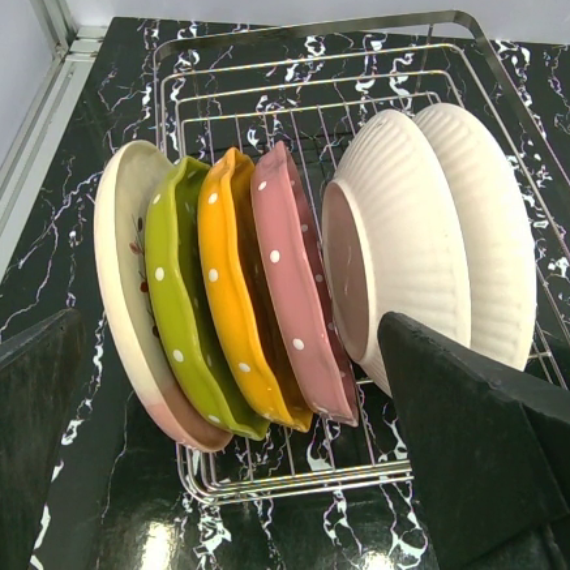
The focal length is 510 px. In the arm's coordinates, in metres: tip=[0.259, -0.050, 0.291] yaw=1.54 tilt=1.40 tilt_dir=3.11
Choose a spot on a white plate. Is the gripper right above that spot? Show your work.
White plate: pixel (470, 155)
Spot straight below the gripper: (252, 470)
Gap right in the picture ≈ 0.121 m
Gap up in the picture ≈ 0.127 m
Picture right, in the arm's axes = (cos(yaw), sin(yaw)) = (cos(1.54), sin(1.54)) = (0.031, 1.000)
Picture up, in the arm's axes = (-sin(yaw), cos(yaw)) = (-1.000, 0.031)
Move = gap right * picture right + gap up * picture up = 0.121 * (0.031, 1.000) + 0.127 * (-1.000, 0.031) = (-0.123, 0.125) m
Goal = tip + move = (0.259, -0.050) + (-0.123, 0.125) = (0.136, 0.075) m
Length of the move = sqrt((-0.123)^2 + 0.125^2) = 0.175 m
Lined up (within 0.02 m)? 0.175 >= 0.02, so no
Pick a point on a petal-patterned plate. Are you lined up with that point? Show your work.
Petal-patterned plate: pixel (232, 269)
Spot straight below the gripper: (252, 470)
Gap right in the picture ≈ -0.006 m
Gap up in the picture ≈ 0.071 m
Picture right, in the arm's axes = (cos(yaw), sin(yaw)) = (cos(1.54), sin(1.54)) = (0.031, 1.000)
Picture up, in the arm's axes = (-sin(yaw), cos(yaw)) = (-1.000, 0.031)
Move = gap right * picture right + gap up * picture up = -0.006 * (0.031, 1.000) + 0.071 * (-1.000, 0.031) = (-0.071, -0.004) m
Goal = tip + move = (0.259, -0.050) + (-0.071, -0.004) = (0.188, -0.054) m
Length of the move = sqrt((-0.071)^2 + (-0.004)^2) = 0.071 m
Lined up (within 0.02 m)? 0.071 >= 0.02, so no
